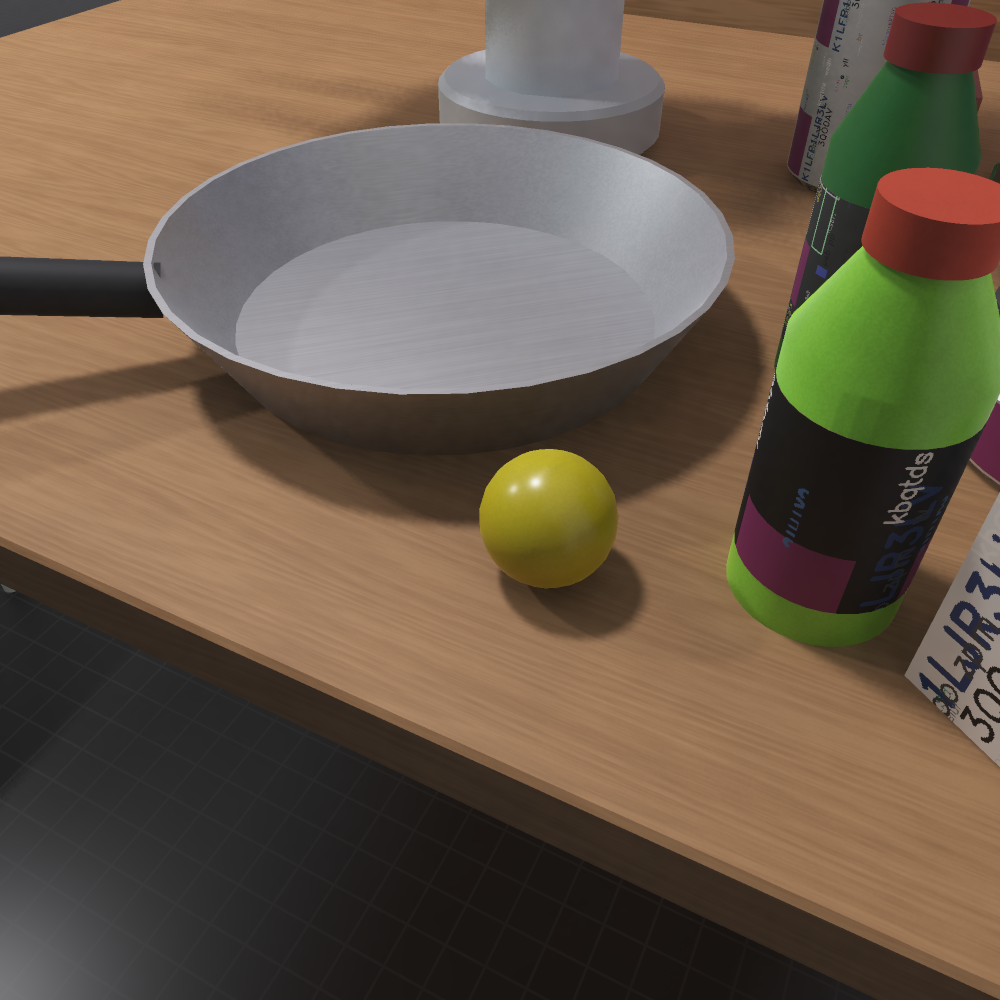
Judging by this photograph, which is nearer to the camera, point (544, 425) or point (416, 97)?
point (544, 425)

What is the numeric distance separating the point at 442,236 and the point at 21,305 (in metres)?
0.20

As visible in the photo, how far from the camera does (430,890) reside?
3.409ft

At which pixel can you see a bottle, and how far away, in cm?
(873, 413), 20.6 cm

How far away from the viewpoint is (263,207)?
1.380ft

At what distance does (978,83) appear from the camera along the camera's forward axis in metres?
0.52

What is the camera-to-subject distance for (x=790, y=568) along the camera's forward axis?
247 mm

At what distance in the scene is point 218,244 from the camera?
0.40 metres

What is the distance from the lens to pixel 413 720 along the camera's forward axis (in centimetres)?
24.2

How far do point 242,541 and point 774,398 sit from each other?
0.574 ft

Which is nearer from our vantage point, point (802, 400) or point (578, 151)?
point (802, 400)

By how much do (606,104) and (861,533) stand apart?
36.5 cm

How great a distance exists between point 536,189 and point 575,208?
2.5 centimetres

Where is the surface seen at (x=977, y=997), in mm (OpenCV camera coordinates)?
(107, 111, 196)

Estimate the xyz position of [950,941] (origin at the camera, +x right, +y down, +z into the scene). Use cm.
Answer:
(10.2, 10.0, 19.9)

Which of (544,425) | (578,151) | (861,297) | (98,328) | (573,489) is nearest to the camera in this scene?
(861,297)

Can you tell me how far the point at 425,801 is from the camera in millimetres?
1123

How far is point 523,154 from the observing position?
0.45 meters
